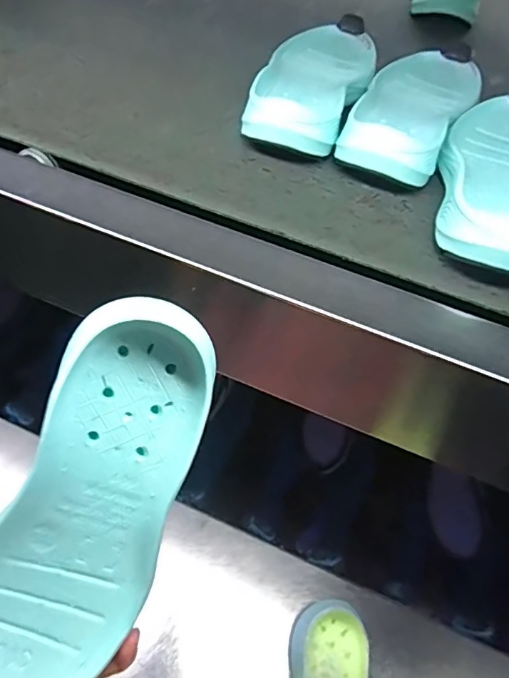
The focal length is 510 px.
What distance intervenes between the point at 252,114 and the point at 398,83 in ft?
0.525

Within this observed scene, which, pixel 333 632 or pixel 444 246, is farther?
pixel 333 632

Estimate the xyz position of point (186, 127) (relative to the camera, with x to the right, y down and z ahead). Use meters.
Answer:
(-0.054, -0.165, 0.396)

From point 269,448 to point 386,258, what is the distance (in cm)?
49.3

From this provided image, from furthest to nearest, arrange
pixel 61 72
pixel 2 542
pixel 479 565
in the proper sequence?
pixel 479 565
pixel 61 72
pixel 2 542

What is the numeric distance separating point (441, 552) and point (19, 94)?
71.4 centimetres

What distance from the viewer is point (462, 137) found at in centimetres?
41.0

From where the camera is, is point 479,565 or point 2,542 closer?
point 2,542

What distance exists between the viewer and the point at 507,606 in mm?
624

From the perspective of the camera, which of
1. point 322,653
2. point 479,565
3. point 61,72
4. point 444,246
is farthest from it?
point 479,565

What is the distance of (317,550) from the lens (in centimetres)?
66.0

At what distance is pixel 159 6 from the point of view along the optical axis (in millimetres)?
549

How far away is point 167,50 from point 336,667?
63.2 cm

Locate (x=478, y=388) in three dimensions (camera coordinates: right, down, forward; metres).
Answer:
(0.299, 0.066, 0.691)

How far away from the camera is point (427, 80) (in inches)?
18.13

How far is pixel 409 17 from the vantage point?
1.996 feet

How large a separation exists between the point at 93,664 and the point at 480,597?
56.3 cm

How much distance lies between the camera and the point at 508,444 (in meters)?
0.699

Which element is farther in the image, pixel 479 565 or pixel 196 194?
pixel 479 565

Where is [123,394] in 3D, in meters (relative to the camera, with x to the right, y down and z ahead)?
(-0.064, 0.027, 0.242)

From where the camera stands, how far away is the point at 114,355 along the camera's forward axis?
238 millimetres

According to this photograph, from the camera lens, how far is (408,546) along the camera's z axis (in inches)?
27.70

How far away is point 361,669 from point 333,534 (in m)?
0.212
